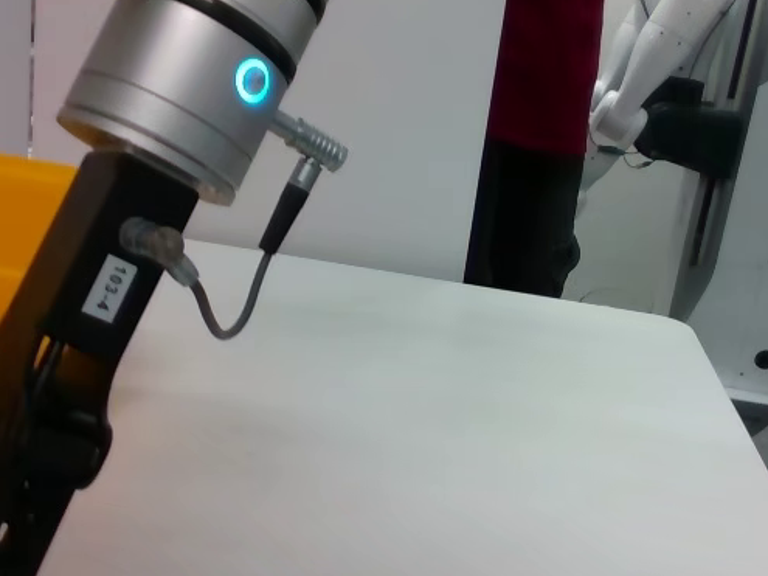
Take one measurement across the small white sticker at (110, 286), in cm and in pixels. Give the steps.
Physical size ≈ 1.7 cm
Edge pixels: (96, 316), (123, 261)
Size in the image = √((123 - 96)² + (316 - 261)²) = 61 px
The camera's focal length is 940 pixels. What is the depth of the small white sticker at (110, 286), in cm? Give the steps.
Depth = focal length · physical size / size in the image = 940 · 1.7 / 61 = 26.2 cm
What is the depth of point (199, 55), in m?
0.27
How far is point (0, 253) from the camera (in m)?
0.51
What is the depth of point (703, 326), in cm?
207.0
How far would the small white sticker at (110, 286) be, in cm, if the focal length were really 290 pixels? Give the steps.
Depth = focal length · physical size / size in the image = 290 · 1.7 / 61 = 8.1 cm
